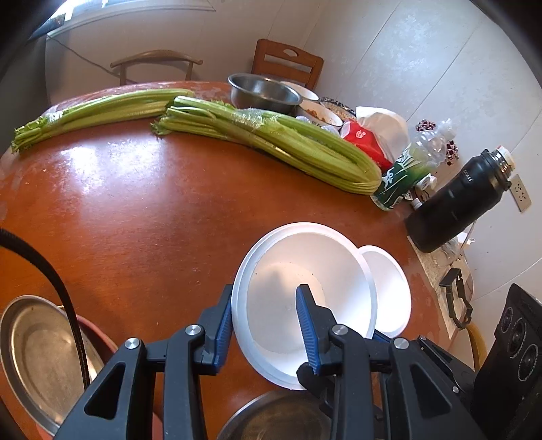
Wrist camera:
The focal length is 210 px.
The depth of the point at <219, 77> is 903 millimeters.
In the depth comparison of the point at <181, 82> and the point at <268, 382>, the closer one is the point at <268, 382>.
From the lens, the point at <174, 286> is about 180 millimeters away.
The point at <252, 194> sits 271 millimeters from the camera.
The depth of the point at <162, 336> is 152 millimeters.
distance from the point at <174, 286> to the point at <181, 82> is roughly 531 millimeters
